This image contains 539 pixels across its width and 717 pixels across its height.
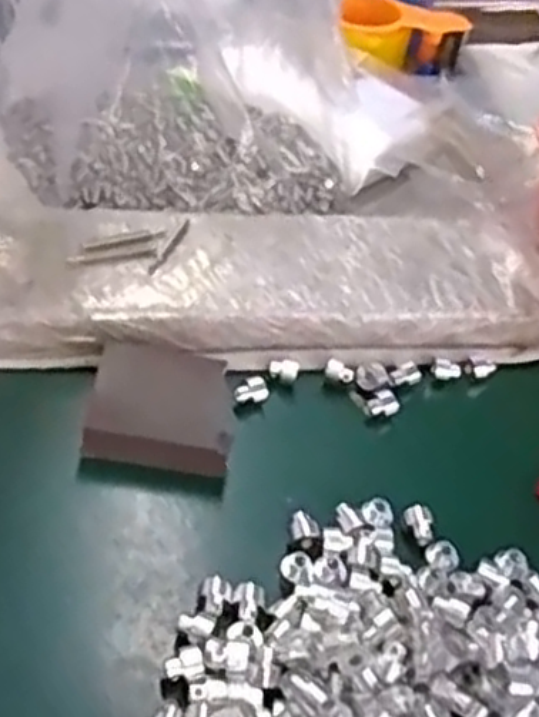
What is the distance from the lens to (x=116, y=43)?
2.493 ft

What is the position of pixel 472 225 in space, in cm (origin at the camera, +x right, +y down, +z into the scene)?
(14.7, -9.8, 69.7)

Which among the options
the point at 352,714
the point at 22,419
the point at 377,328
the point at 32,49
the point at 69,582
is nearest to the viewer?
the point at 352,714

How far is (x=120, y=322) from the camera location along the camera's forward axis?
1.886 ft

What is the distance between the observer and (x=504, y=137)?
0.836 meters

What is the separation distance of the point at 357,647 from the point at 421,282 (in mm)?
259

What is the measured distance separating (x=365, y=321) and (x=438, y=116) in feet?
0.860

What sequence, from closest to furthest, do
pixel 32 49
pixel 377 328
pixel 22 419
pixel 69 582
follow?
pixel 69 582 → pixel 22 419 → pixel 377 328 → pixel 32 49

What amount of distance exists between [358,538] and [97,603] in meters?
0.139

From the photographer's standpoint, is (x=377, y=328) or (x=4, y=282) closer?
(x=4, y=282)

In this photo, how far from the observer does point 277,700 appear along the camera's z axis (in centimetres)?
45.1

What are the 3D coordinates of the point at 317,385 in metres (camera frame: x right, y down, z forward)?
(0.029, 0.015, 0.614)

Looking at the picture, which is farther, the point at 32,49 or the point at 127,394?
the point at 32,49

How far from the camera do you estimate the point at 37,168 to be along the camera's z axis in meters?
0.706

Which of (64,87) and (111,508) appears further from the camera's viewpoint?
(64,87)

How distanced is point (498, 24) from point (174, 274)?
579 millimetres

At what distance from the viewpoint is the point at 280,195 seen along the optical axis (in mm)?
683

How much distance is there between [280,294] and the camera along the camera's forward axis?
0.606 meters

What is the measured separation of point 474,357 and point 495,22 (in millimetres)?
515

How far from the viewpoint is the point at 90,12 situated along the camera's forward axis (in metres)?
0.740

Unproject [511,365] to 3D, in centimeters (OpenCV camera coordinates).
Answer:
(15.9, 0.2, 65.0)

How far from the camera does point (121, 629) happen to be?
47.7 centimetres

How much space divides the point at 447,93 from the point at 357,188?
0.173 m
